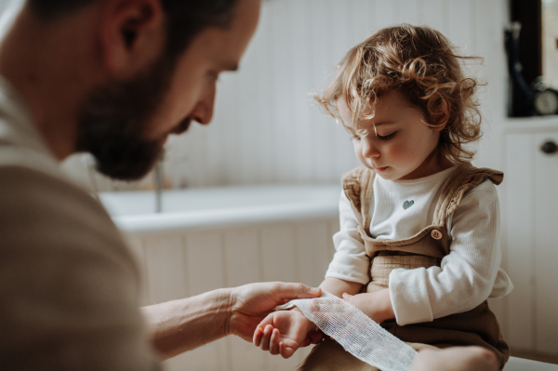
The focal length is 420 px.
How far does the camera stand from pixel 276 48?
2.48 meters

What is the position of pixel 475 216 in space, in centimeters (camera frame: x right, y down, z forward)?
(34, 5, 73)

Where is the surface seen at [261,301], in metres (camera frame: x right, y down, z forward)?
(-0.03, 0.22, 0.80)

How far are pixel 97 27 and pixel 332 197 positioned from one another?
1691 millimetres

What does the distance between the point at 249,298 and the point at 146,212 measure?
1.71 meters

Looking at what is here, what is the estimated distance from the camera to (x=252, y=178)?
267cm

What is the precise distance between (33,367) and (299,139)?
7.33 ft

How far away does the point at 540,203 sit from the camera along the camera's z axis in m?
1.42

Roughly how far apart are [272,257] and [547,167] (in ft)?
3.16

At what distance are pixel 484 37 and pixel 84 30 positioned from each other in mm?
1485

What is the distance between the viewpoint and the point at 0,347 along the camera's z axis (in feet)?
0.85

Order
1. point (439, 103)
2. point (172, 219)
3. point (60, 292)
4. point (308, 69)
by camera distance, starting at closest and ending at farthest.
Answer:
point (60, 292), point (439, 103), point (172, 219), point (308, 69)

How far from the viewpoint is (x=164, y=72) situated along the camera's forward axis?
46 cm

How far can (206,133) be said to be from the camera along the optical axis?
275cm

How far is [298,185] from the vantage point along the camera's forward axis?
7.75ft

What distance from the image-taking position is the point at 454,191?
2.49 ft

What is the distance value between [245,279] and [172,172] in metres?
1.56

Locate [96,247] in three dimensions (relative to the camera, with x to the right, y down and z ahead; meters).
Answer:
(-0.13, 0.05, 0.31)

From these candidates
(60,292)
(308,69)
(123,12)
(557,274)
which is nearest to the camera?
(60,292)

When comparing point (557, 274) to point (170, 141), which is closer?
point (557, 274)

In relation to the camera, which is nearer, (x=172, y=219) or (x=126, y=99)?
(x=126, y=99)

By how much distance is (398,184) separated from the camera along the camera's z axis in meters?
0.84

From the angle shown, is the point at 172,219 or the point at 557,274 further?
the point at 557,274
